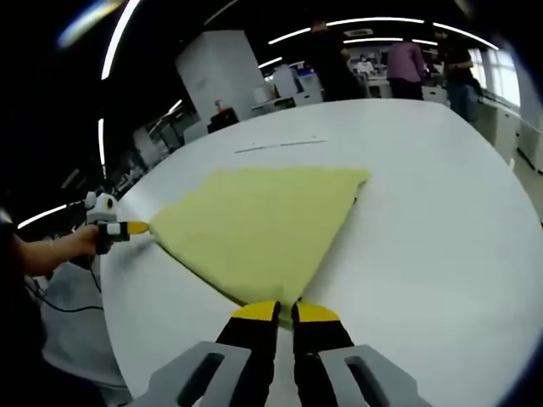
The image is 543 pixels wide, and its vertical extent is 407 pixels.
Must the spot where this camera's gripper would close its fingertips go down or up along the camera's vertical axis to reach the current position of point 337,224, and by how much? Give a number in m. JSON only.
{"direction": "up", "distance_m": 0.048}

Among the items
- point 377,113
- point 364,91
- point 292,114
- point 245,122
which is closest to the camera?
point 377,113

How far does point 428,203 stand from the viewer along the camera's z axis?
6.04 inches

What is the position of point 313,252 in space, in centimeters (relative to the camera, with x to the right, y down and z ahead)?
(2.9, 3.0, 15.2)

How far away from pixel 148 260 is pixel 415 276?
1.248ft

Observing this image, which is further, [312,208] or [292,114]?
[292,114]

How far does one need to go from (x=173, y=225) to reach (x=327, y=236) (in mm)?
277

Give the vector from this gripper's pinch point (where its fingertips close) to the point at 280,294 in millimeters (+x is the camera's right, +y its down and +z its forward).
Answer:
(-11, 4, 2)

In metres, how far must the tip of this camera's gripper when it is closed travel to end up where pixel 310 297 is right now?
0.019

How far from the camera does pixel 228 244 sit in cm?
19.6

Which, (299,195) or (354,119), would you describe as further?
(354,119)

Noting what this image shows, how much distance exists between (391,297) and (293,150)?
34.3 centimetres

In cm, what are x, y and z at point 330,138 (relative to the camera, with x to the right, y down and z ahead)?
(11.2, -17.4, 36.1)

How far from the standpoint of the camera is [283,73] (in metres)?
1.831

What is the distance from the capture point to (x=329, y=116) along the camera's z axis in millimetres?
501

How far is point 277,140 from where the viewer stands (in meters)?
0.466

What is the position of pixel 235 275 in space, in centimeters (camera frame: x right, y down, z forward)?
(-4.3, 5.6, 16.1)

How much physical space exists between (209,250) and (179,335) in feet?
0.358

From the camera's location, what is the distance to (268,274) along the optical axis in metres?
0.149

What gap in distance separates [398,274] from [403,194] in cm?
10.7

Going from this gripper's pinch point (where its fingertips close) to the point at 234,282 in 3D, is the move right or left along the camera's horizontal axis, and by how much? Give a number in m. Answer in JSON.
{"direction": "left", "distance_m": 0.054}

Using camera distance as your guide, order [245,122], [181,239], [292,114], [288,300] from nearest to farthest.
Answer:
1. [288,300]
2. [181,239]
3. [292,114]
4. [245,122]

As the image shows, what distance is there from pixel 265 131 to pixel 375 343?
66.3 centimetres

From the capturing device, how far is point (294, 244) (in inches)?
6.46

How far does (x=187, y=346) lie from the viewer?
0.127m

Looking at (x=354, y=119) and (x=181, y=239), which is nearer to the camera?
(x=181, y=239)

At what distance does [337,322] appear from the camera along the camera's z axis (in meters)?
0.078
